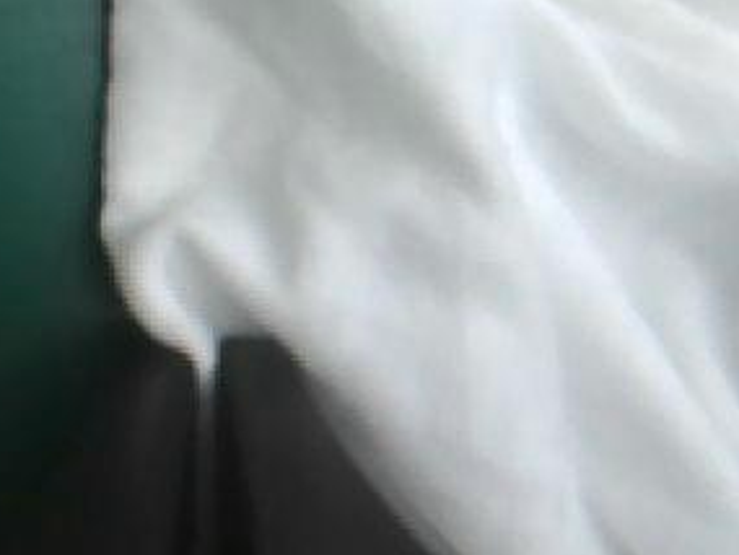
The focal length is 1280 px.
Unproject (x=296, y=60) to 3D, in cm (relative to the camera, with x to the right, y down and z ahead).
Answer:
(-0.7, -2.0, 11.8)

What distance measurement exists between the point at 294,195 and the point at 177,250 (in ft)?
0.039

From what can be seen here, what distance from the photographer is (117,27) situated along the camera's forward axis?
117 mm

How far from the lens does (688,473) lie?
0.423ft

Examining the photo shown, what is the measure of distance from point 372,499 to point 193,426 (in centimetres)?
2.0

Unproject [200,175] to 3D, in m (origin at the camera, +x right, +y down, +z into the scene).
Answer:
(-0.016, -0.009, 0.119)

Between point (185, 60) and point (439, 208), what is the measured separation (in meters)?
0.027

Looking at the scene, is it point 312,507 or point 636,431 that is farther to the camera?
point 636,431

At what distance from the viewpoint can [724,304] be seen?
5.18 inches

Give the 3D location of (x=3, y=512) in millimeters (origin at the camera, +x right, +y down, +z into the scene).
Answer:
(-34, 22, 120)

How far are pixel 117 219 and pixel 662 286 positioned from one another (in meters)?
0.053

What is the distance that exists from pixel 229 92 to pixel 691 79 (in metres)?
0.044

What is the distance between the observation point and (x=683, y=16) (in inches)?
5.03

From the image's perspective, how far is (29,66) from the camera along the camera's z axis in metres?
0.116

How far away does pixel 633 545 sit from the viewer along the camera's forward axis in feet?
0.427

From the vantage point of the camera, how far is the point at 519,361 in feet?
0.405

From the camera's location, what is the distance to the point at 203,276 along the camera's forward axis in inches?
4.66

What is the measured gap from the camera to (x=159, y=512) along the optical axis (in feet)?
0.291
